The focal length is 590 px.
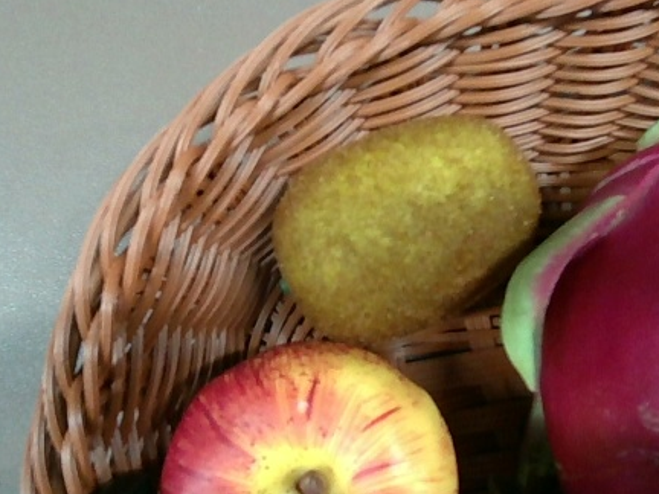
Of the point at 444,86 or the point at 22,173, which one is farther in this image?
the point at 22,173

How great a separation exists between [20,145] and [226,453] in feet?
0.433

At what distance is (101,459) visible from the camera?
0.134 metres

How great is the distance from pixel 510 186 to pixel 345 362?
5.6 cm

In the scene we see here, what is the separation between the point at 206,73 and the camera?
0.658ft

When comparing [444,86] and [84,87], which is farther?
[84,87]

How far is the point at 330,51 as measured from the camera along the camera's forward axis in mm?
137

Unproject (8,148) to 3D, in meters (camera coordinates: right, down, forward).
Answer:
(-0.105, -0.032, 0.200)

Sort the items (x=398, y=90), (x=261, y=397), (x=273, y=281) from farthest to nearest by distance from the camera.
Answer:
1. (x=273, y=281)
2. (x=398, y=90)
3. (x=261, y=397)

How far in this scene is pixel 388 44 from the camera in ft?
0.447

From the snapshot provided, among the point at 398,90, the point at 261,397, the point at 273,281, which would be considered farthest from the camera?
the point at 273,281

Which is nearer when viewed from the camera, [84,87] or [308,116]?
[308,116]

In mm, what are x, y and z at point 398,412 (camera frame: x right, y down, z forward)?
(16, 37, 130)

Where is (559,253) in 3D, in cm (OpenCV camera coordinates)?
(4.8, 0.1, 12.1)

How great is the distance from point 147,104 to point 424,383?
12.8 centimetres

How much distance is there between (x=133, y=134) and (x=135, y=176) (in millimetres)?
72

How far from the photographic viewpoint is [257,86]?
0.140m

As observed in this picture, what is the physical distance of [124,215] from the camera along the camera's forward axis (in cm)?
13.4

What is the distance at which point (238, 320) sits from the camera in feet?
0.573

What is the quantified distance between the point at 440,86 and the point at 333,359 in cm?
7.5

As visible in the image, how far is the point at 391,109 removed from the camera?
0.154 metres

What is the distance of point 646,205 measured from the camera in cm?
11.4

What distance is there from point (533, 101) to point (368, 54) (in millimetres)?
56
